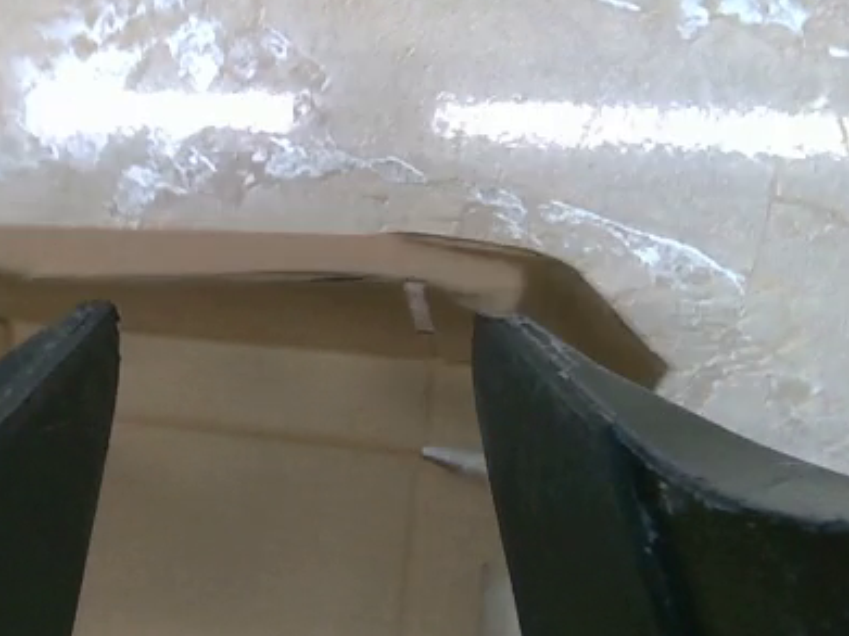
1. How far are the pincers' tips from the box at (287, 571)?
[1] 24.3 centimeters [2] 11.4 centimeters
[2]
